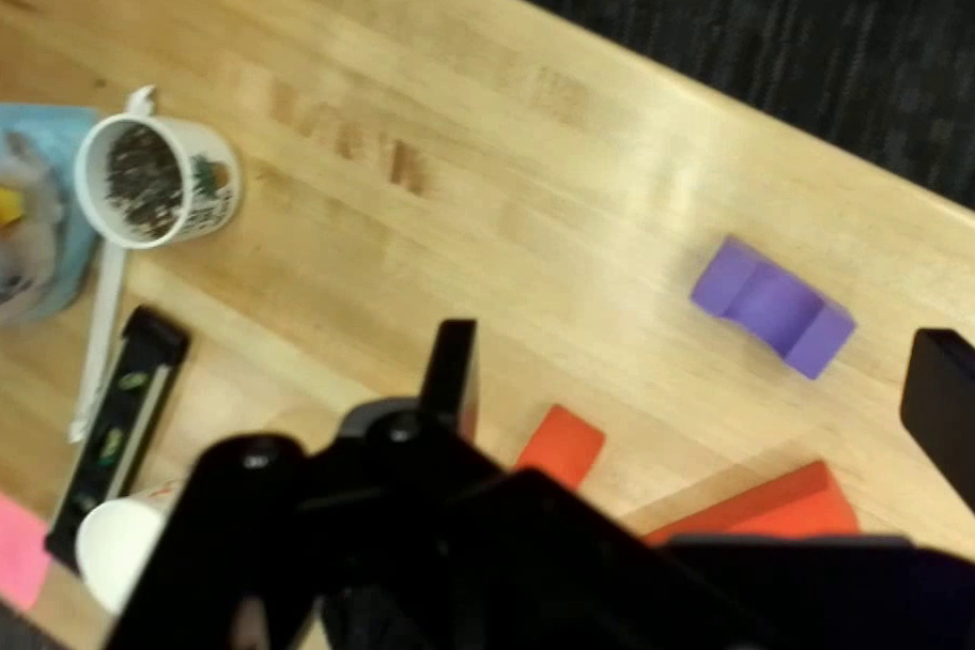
Edge to edge, how wide is the purple notched block (centimetres)? Use a full sentence.
The real width of the purple notched block is roughly 3.9 cm.
Please estimate the real-world length of the purple notched block, taking its longest visible dimension. Report lengths in centimetres. Use a full sentence.
The estimate for the length of the purple notched block is 7.7 cm.
Distance of the white mug at (211, 184) relative to the purple notched block at (770, 307) (centimetres)? Use a full sentence.
The estimated distance from the white mug to the purple notched block is 33.3 cm.
